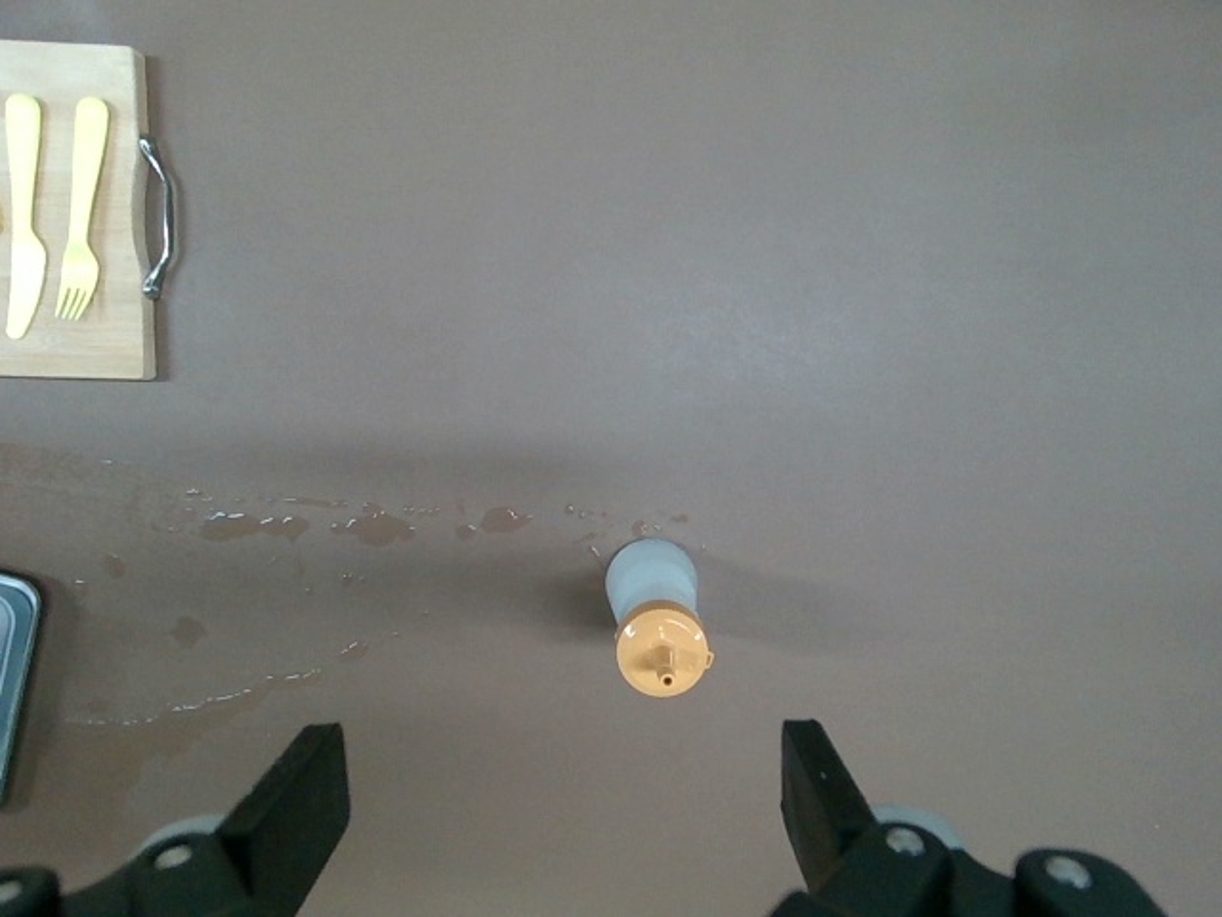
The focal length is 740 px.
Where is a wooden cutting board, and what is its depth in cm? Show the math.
Location: (107, 344)
Edge pixels: (78, 44), (78, 377)
Apparent size = 377 - 44 = 333 px
Physical size ~ 23.8 cm
Distance from the camera = focal length * physical size / apparent size = 740 * 23.8 / 333 = 52.9 cm
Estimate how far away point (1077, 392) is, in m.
0.57
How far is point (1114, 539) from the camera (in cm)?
58.0
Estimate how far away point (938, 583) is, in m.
0.58
